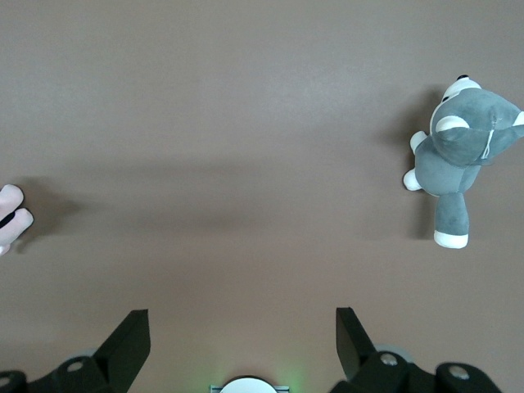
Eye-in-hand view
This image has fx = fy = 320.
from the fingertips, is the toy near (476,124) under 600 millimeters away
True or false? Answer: true
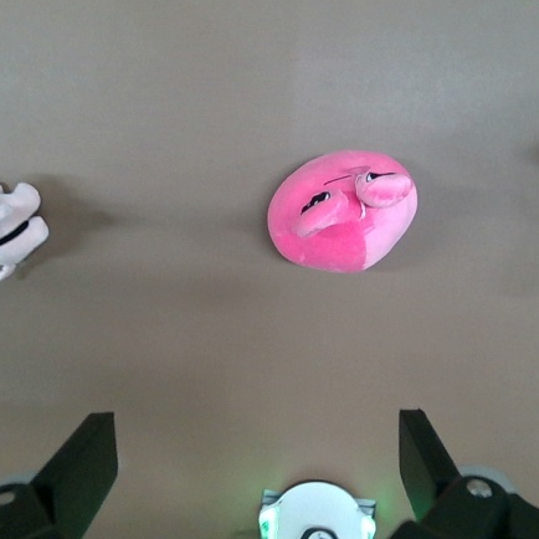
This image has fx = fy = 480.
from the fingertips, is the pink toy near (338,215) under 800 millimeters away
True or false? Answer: true
